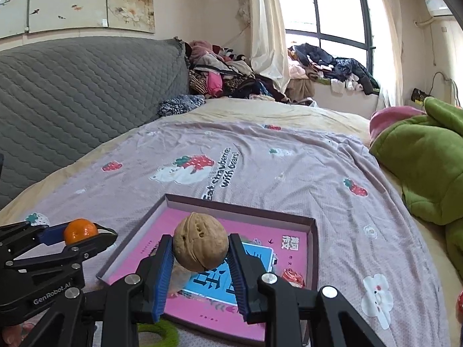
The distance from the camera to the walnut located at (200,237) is 4 inches.
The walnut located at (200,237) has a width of 1 inch.
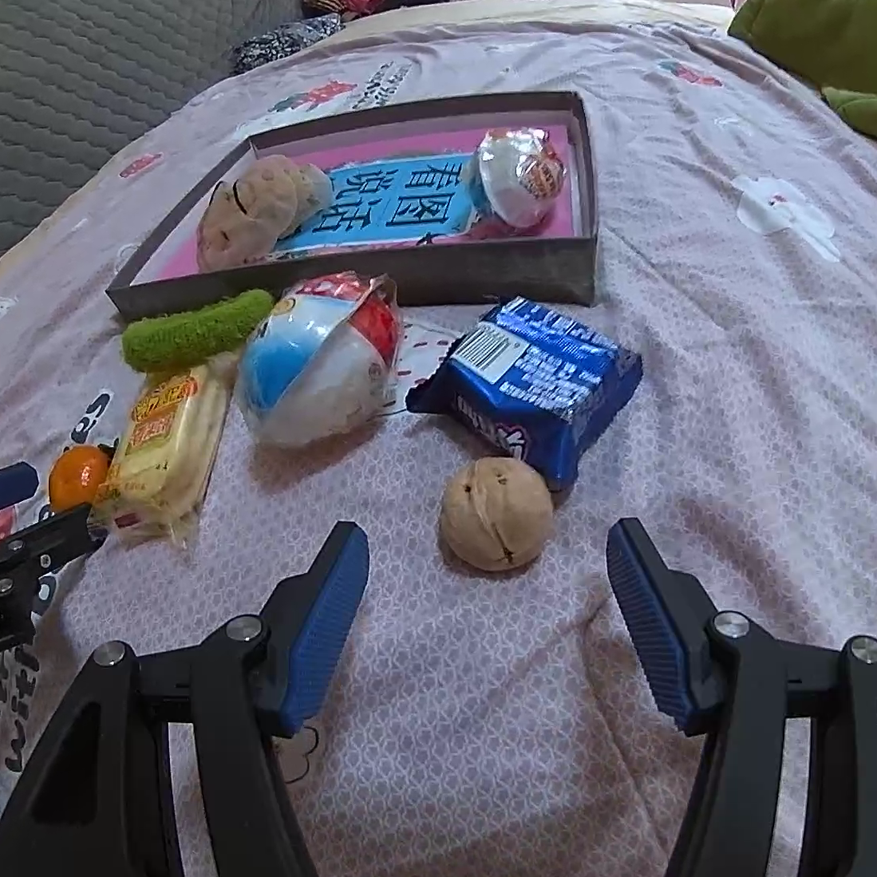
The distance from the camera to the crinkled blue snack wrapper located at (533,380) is 6 inches.
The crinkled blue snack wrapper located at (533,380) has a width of 2 inches.
